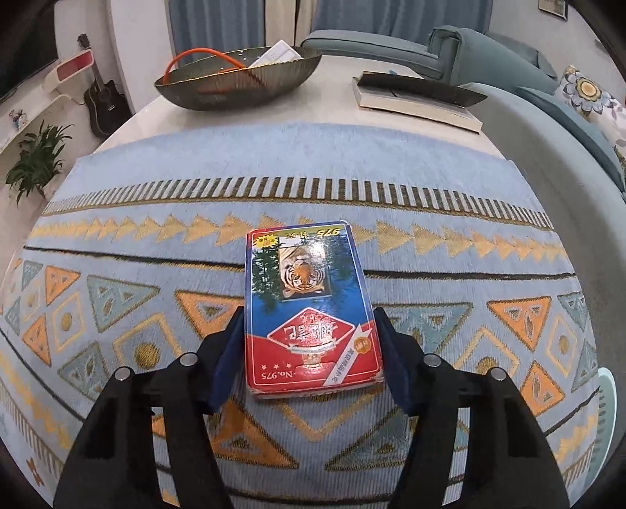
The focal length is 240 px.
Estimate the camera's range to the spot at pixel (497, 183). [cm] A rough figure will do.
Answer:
About 21 cm from the camera.
